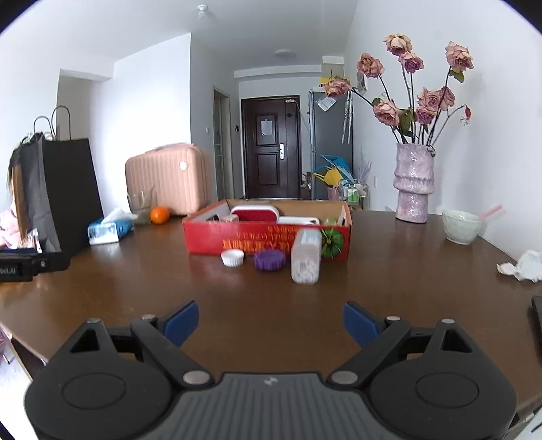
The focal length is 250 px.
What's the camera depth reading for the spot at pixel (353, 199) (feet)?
6.8
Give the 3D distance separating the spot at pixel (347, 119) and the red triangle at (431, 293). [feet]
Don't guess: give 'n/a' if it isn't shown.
n/a
